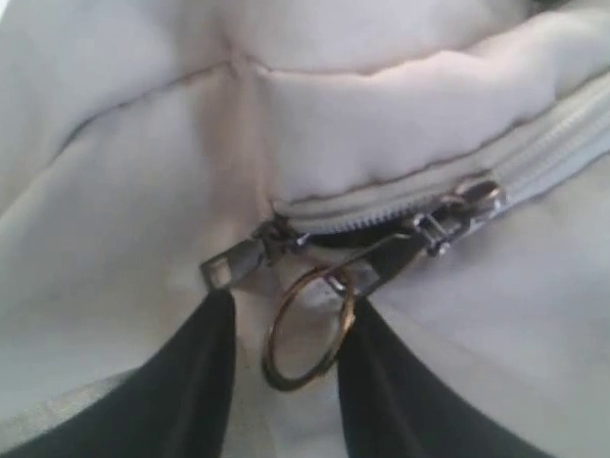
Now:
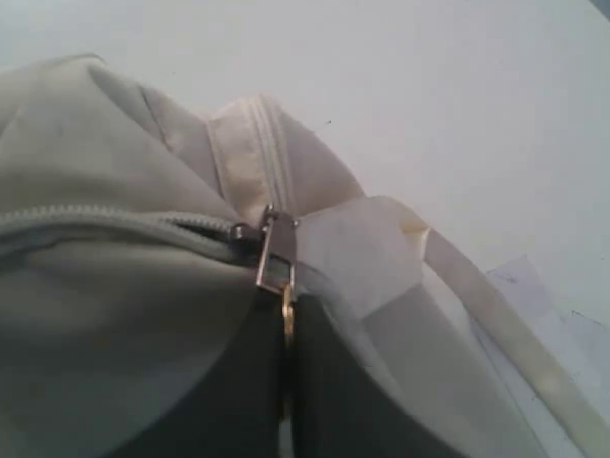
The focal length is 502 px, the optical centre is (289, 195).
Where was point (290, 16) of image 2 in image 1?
out of view
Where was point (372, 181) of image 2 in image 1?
out of view
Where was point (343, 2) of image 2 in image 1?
out of view
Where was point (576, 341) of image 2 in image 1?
out of view
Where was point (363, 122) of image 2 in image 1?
out of view
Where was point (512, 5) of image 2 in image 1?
out of view
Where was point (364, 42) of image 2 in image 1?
out of view
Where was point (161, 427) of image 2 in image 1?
on the gripper
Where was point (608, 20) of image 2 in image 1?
out of view
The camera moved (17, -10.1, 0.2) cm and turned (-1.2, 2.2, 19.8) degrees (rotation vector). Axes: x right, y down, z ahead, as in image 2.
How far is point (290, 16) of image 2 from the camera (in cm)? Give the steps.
In image 1: out of view, so can't triangulate
Depth: about 36.9 cm
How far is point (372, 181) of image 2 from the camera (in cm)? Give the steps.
In image 1: out of view, so can't triangulate
Depth: about 31.7 cm
